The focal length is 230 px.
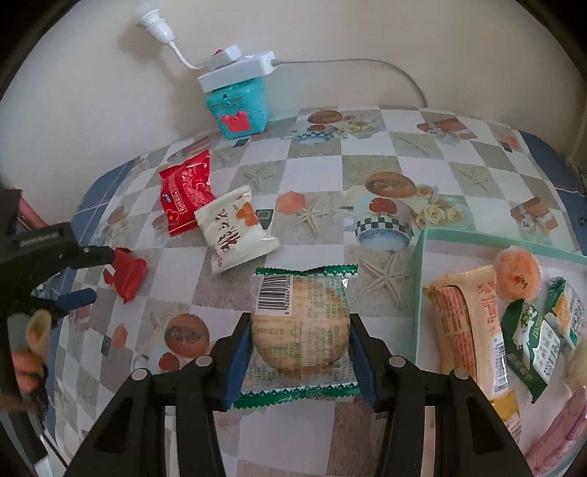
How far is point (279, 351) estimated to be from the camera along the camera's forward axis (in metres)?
0.098

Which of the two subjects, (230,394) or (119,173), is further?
(119,173)

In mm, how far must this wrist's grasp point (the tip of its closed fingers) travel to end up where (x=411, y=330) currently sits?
84

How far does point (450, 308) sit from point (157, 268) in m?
0.271

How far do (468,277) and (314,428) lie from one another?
0.145 m

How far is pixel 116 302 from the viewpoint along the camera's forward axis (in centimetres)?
20.9

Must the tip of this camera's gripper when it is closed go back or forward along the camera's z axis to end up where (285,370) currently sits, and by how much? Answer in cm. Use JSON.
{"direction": "back", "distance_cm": 3.4}

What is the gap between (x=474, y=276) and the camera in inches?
4.68

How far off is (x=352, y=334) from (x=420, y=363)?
74 mm

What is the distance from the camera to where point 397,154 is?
0.230 meters

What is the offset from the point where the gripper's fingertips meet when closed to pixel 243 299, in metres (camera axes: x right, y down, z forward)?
(-0.045, -0.003, 0.051)

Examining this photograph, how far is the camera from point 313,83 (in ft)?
0.935

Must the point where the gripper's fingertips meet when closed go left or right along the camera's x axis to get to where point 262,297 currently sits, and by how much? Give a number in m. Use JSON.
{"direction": "left", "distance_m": 0.019}

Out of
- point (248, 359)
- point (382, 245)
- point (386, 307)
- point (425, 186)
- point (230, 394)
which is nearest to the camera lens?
point (230, 394)

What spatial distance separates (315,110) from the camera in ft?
1.032

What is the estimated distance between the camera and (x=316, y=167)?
0.789ft

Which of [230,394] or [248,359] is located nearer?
[230,394]

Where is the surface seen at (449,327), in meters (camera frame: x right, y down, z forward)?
(0.092, 0.042, 0.109)

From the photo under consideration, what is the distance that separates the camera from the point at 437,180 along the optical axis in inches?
7.89

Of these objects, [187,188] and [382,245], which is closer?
[382,245]

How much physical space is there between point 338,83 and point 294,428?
433 millimetres

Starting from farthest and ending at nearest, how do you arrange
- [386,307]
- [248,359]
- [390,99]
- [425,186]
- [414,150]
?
[390,99]
[414,150]
[425,186]
[386,307]
[248,359]

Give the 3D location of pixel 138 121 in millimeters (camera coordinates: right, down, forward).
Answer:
(-347, -301, 333)

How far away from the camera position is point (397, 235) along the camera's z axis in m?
0.180

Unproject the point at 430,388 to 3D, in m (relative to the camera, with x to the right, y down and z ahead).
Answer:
(0.047, 0.046, 0.060)

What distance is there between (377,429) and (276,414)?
0.072m

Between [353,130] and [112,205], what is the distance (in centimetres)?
45.8
